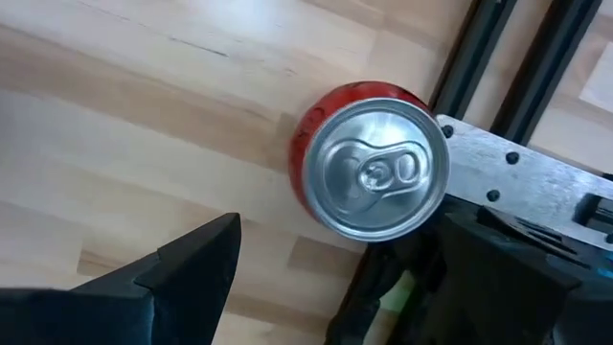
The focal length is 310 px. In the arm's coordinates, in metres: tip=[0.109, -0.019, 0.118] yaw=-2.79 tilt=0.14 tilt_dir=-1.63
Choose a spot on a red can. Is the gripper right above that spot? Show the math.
Red can: at (372, 160)
Going straight down, the gripper lands at: (338, 219)
Gap right in the picture ≈ 0.012 m
Gap up in the picture ≈ 0.023 m
Picture right, in the arm's axes = (cos(yaw), sin(yaw)) = (cos(-2.79), sin(-2.79)) = (-0.939, -0.344)
Picture up, in the arm's axes = (-sin(yaw), cos(yaw)) = (0.344, -0.939)
Move = gap right × picture right + gap up × picture up = 0.012 × (-0.939, -0.344) + 0.023 × (0.344, -0.939) = (-0.003, -0.026) m
Goal = tip + move = (0.109, -0.019) + (-0.003, -0.026) = (0.106, -0.045) m
Distance to move = √((-0.003)² + (-0.026)²) = 0.026 m
Lined up (within 0.02 m)? 0.026 ≥ 0.02, so no
